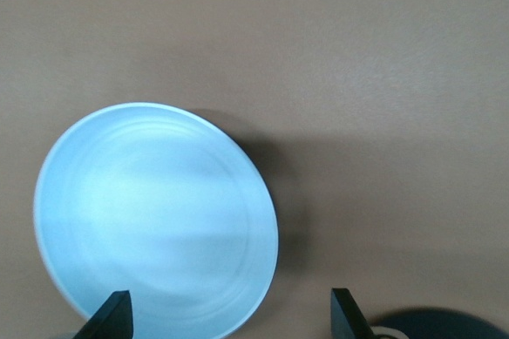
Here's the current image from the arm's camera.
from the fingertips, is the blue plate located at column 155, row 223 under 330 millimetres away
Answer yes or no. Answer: yes
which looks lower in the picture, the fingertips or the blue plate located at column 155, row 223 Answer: the fingertips
